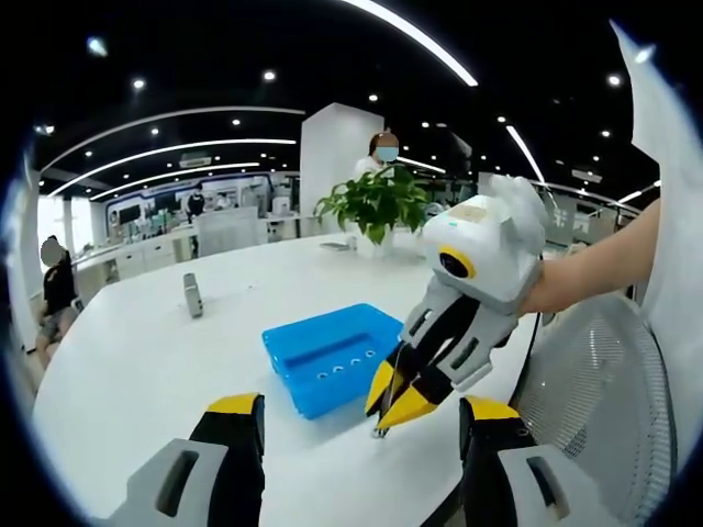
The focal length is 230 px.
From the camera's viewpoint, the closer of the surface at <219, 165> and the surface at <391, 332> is the surface at <391, 332>.
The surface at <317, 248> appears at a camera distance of 98.6 centimeters.
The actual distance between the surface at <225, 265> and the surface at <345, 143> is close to 261.4 centimeters.
